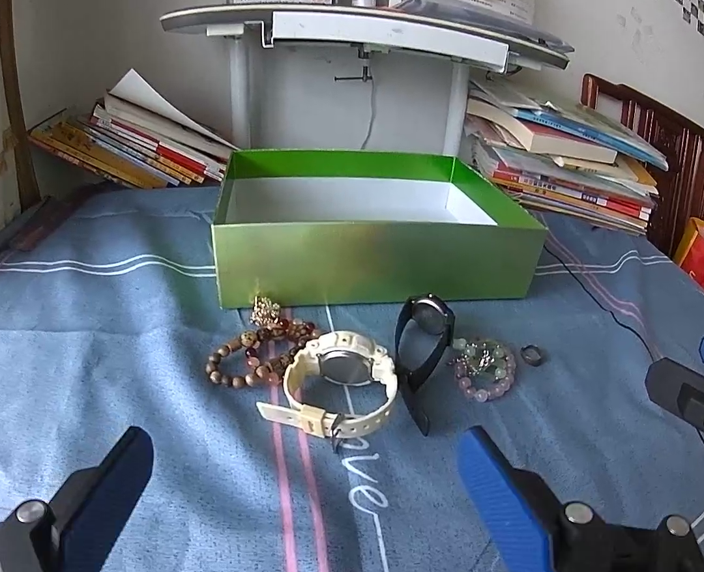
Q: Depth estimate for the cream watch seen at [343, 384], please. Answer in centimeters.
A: Estimated at 25.0 cm.
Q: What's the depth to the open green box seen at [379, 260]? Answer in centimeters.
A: Looks like 30.2 cm.
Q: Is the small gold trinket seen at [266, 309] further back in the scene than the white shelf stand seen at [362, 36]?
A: No.
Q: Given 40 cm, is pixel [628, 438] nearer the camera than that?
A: Yes.
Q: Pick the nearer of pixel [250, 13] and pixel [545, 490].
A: Closer: pixel [545, 490]
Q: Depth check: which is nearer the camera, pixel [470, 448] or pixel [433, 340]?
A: Pixel [470, 448], by the look of it.
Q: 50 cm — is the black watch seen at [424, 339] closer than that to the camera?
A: Yes.
